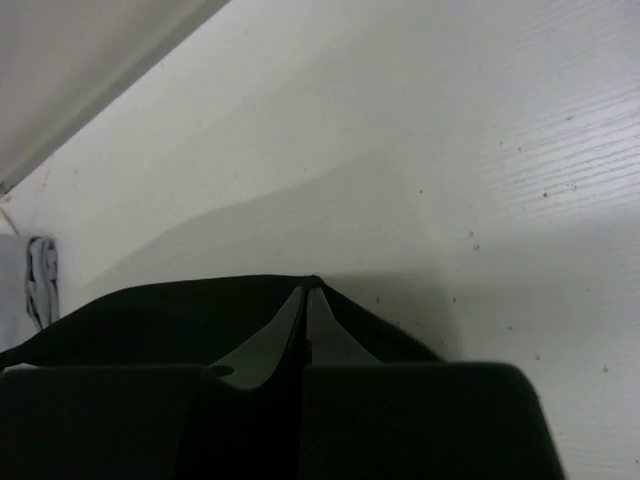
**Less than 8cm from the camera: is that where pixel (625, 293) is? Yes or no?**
No.

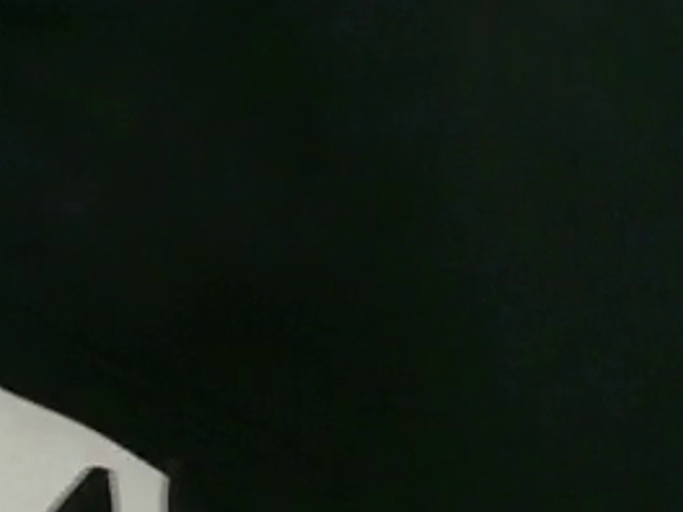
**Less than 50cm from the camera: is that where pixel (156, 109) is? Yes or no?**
Yes.

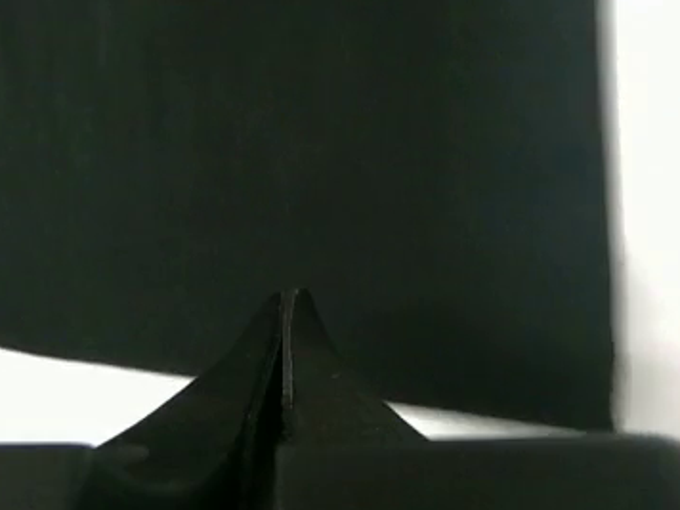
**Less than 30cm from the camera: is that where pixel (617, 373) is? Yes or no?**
Yes.

